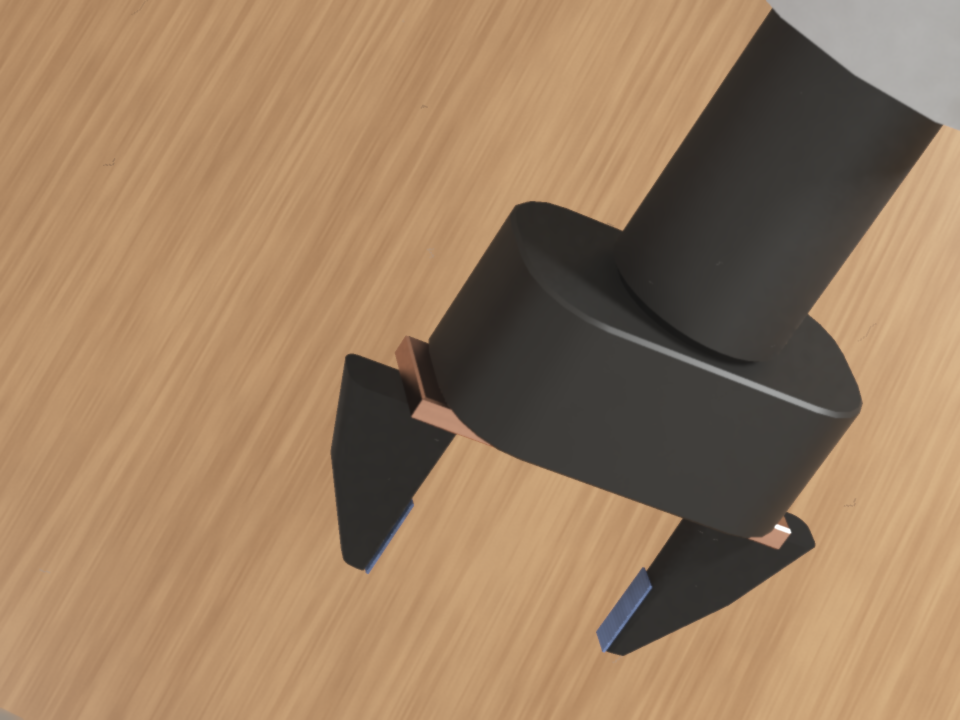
Q: Under 80 cm from the camera, the spot at pixel column 707, row 384?
A: Yes
Q: Length of the straight line joining the spot at pixel column 353, row 433 and the spot at pixel column 791, row 300?
A: 9.9 cm
Q: When you look at this photo, can you tell me which of the two, the spot at pixel column 396, row 148 or the spot at pixel column 692, row 621, is positioned farther away from the camera that took it?
A: The spot at pixel column 396, row 148
Q: What's the z-distance of the spot at pixel column 791, row 300 from the camera?
A: 63.1 cm
